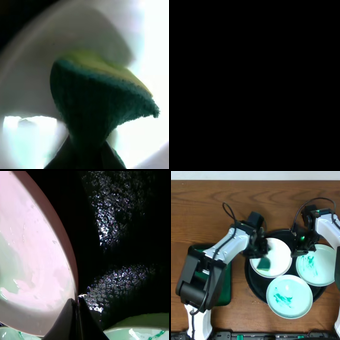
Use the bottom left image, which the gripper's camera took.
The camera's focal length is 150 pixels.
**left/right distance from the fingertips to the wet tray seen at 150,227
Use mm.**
right: 39 mm

